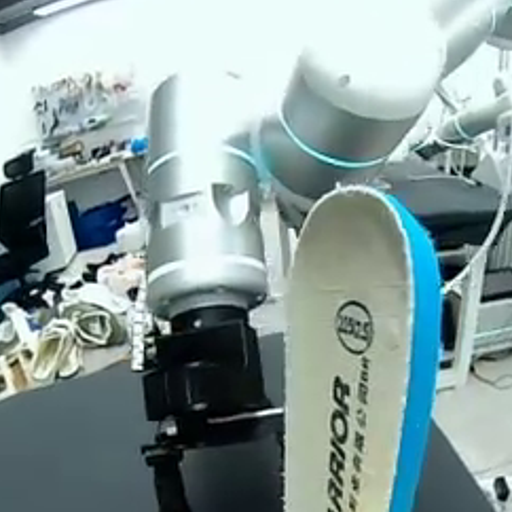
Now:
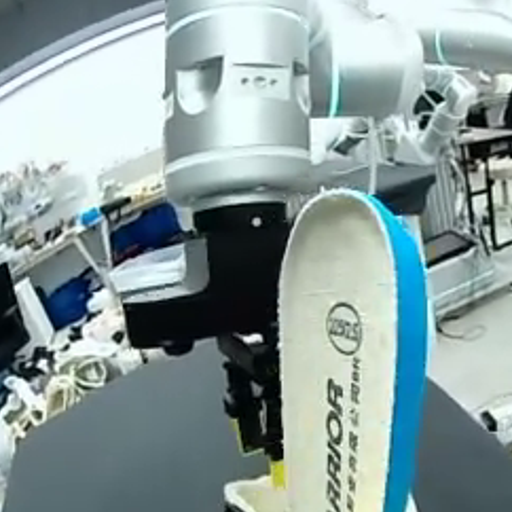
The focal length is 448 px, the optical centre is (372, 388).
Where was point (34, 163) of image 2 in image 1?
[100, 77]
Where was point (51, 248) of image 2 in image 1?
[95, 166]
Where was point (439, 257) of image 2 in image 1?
[494, 294]
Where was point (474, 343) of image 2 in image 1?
[504, 393]
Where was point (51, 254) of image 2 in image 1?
[93, 173]
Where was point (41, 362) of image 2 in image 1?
[47, 294]
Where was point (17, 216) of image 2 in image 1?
[69, 126]
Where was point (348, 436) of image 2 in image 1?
moved
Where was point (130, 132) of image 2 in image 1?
[205, 70]
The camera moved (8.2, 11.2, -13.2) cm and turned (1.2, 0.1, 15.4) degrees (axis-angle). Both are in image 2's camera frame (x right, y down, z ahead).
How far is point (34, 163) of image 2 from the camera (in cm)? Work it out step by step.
Same point in image 1: (100, 77)
Lens distortion: too large to triangulate
Estimated depth: about 305.7 cm
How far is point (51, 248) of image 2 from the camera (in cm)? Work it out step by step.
Same point in image 1: (95, 166)
Lens distortion: too large to triangulate
Estimated depth: about 333.4 cm
